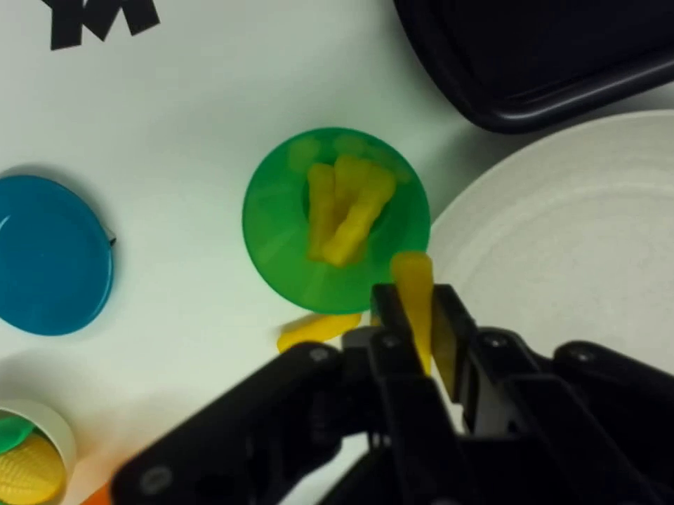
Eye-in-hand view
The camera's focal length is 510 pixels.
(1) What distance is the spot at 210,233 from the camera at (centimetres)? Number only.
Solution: 30.0
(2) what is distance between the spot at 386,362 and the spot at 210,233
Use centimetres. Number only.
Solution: 20.4
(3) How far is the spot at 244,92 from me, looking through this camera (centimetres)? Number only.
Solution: 28.0
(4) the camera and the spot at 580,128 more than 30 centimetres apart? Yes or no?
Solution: no
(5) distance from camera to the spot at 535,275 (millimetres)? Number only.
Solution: 287
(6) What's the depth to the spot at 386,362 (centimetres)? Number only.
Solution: 11.8
